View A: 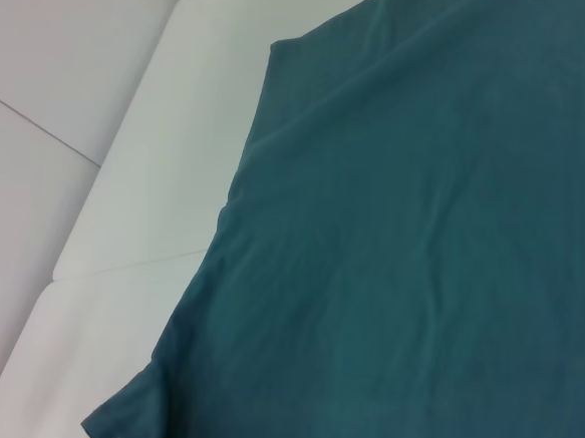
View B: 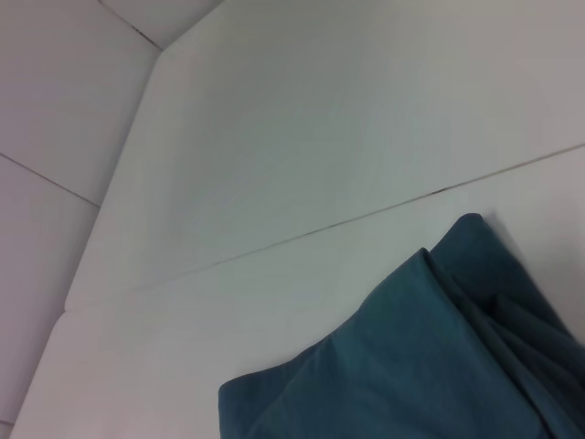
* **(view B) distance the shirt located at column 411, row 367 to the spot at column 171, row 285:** 38.3 cm
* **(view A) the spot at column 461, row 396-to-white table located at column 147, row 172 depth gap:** 47.7 cm
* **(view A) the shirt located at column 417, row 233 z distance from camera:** 43.4 cm
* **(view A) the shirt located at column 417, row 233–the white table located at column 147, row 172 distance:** 48.9 cm
